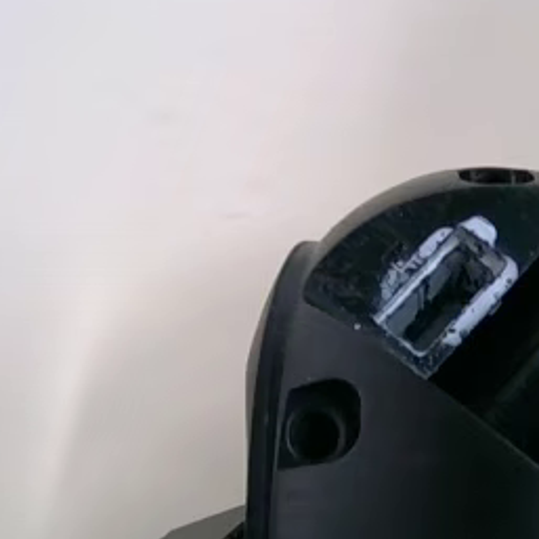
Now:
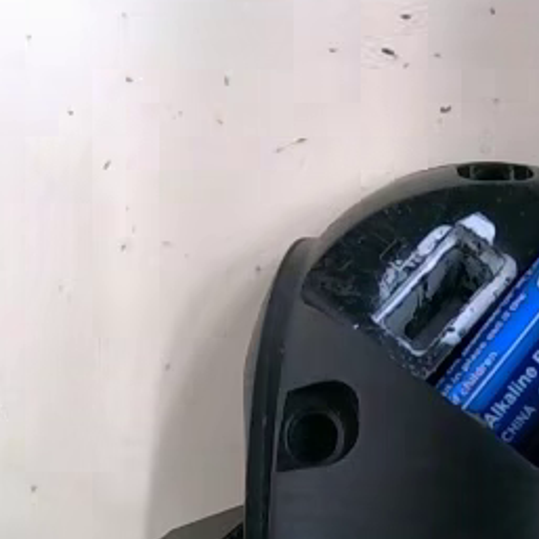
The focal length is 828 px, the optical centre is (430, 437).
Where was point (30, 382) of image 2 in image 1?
[294, 98]
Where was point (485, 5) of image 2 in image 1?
out of view
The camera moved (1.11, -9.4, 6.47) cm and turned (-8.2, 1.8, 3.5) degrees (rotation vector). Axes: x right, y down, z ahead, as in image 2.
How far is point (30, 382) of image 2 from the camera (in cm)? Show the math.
Match in image 1: (294, 98)
Lens distortion: small
Without the rotation = (294, 98) rotated by (8.2, -1.8, -3.5) degrees = (230, -42)
Shift in y = -42 - 382 = -424 px
Pixels from centre = -42 - 437 = -479 px
Depth = (focal length * move down - pixels from centre * move ahead) / shift = (828 * (-9.4) - (-479) * 6.47) / (-424) = (-7783.2 - (-3099.13)) / (-424) = -4684.07 / (-424) = 11.0 cm
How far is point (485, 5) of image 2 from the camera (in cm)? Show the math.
Match in image 1: out of view, so can't triangulate
Depth ~ 12.2 cm
